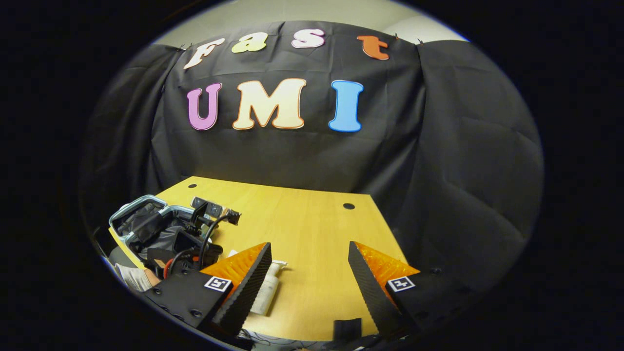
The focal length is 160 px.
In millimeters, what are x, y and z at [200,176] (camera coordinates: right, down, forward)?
(-707, -19, 810)

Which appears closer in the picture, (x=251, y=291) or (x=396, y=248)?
(x=251, y=291)

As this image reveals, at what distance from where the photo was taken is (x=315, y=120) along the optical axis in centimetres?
72.8

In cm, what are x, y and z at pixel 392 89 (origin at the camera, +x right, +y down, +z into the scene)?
(45.3, -57.1, 65.7)

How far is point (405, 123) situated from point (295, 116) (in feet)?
2.009

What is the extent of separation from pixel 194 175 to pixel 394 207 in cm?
133.6

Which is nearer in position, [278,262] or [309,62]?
[278,262]

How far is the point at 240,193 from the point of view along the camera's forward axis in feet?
2.253

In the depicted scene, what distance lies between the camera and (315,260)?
1.183 feet

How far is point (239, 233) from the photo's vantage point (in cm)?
42.4

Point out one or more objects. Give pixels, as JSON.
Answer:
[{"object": "pump bottle", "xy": [267, 292]}, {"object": "open suitcase", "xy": [146, 222]}, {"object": "dark clip", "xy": [347, 329]}]

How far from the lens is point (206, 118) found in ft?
2.214

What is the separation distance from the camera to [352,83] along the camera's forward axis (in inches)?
25.85

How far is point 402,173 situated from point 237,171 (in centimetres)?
96.8

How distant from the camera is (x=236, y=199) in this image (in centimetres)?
62.6

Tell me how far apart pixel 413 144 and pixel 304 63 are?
815 mm

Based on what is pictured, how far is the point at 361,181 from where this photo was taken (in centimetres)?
84.9

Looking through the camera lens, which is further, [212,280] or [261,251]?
[261,251]
